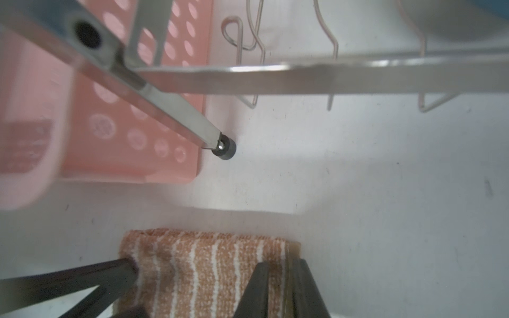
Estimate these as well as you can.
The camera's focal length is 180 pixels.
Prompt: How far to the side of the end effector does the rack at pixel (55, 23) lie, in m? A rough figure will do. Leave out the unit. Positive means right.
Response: -0.05

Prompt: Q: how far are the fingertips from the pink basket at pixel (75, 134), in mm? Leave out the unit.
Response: 96

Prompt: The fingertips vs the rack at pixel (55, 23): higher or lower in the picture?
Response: lower

